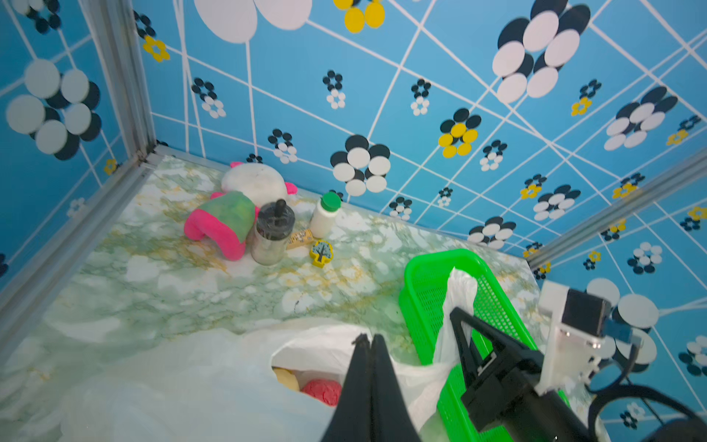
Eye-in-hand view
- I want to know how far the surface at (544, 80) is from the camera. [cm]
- Its depth is about 48.7 centimeters.
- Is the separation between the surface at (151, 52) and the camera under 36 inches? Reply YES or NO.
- YES
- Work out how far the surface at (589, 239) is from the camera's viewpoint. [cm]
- Its depth is about 79.1 centimeters.
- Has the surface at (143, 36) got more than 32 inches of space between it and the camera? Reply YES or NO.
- NO
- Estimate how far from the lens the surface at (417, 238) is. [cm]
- Looks like 71.5 centimeters.
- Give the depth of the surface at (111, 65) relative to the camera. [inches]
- Looks like 16.1 inches.
